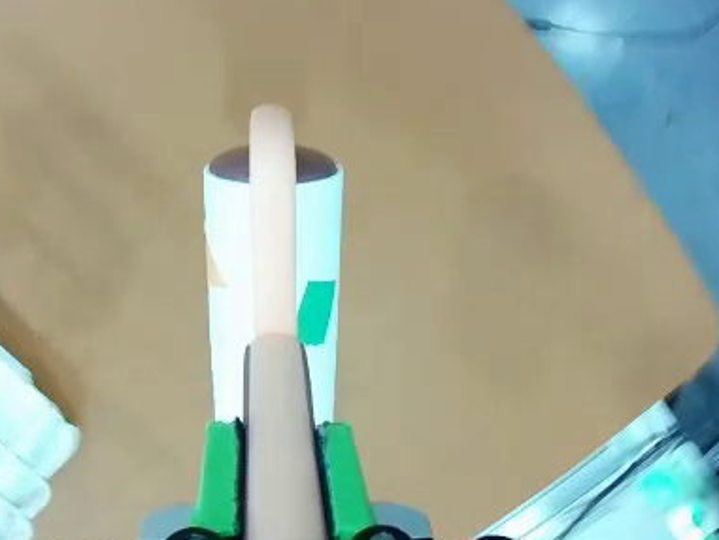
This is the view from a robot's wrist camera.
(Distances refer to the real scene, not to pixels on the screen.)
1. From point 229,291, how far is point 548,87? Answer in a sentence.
Measured point to point, point 229,291 and point 548,87 are 258 millimetres apart.
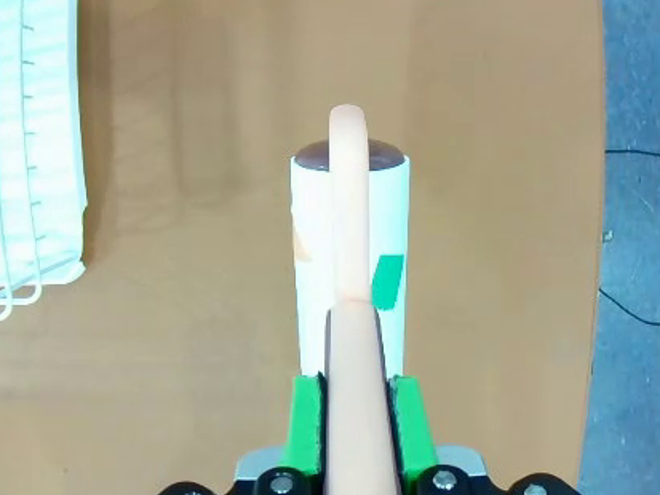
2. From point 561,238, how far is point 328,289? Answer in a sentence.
Measured point to point, point 561,238 and point 328,289 are 256 millimetres apart.
